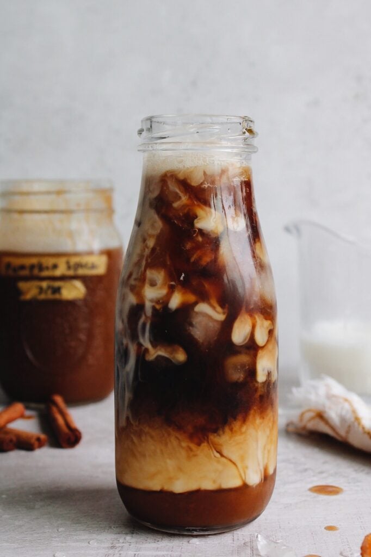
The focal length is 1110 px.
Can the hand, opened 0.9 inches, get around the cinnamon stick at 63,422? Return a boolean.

True

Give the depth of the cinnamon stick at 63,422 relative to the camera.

51.4 centimetres, roughly.

